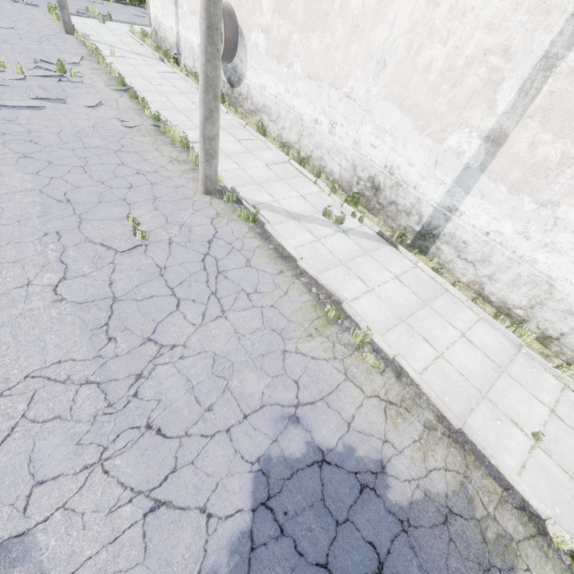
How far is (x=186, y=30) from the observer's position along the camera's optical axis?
14.4 metres

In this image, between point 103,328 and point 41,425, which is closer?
point 41,425

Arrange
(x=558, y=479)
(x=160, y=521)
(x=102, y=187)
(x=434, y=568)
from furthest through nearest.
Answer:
(x=102, y=187) > (x=558, y=479) > (x=434, y=568) > (x=160, y=521)

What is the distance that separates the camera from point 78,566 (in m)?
2.99

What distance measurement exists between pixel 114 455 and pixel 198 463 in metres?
1.06

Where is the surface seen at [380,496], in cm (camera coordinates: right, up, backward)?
(131, -292, -400)

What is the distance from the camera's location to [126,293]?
5344 mm

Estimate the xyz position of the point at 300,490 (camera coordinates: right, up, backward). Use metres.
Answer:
(0.17, -2.72, -3.85)

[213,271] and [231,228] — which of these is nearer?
[213,271]

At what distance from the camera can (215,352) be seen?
194 inches

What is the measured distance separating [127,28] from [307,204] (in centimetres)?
2210

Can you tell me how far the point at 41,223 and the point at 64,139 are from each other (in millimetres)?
4115

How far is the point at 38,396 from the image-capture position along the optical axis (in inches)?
155

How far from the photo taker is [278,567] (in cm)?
330

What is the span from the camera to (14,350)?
14.0 ft

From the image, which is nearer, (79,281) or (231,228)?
(79,281)

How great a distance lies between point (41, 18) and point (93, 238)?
68.9 feet

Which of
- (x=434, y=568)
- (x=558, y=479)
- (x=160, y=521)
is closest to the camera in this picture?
(x=160, y=521)

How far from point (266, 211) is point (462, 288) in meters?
5.74

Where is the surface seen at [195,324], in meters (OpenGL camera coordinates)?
(-1.66, -0.68, -5.22)

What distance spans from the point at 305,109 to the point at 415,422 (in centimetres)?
1017

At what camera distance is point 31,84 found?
10.4 meters

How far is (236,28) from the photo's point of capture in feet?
37.5
